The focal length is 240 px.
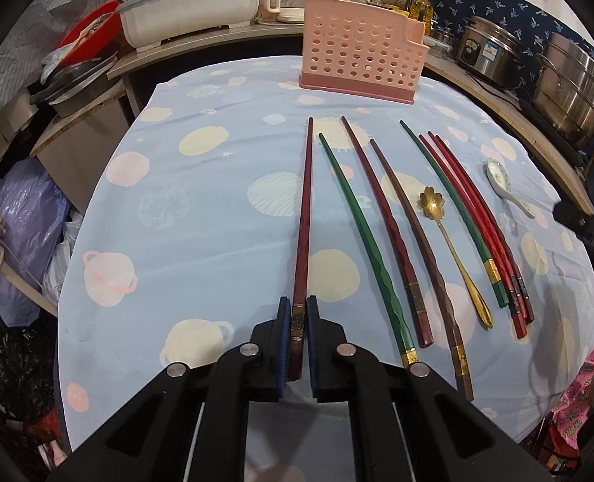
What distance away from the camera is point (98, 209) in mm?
148

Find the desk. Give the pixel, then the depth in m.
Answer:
(204, 230), 0.153 m

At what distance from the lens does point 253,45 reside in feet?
1.52

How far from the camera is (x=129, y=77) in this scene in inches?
14.72

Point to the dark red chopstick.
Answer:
(304, 222)

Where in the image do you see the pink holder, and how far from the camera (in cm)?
(361,48), 23.7 cm

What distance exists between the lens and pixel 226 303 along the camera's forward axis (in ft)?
0.42

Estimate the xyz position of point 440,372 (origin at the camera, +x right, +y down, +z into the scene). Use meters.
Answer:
(0.084, 0.077, 0.105)

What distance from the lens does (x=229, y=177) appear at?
0.594 feet

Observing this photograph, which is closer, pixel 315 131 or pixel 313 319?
pixel 313 319

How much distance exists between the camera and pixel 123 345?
0.343ft

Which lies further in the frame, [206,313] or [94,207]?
[94,207]

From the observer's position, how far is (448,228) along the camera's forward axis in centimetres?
16.5

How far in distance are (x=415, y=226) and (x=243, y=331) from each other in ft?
0.45

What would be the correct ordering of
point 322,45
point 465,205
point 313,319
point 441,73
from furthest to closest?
1. point 441,73
2. point 322,45
3. point 465,205
4. point 313,319

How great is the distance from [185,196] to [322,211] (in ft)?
0.34

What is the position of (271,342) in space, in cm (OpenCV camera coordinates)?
(-0.9, 3.7, 8.1)

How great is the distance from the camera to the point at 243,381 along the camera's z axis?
0.06m

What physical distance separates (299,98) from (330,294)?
0.836ft

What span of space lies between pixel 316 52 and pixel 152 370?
37.9 cm
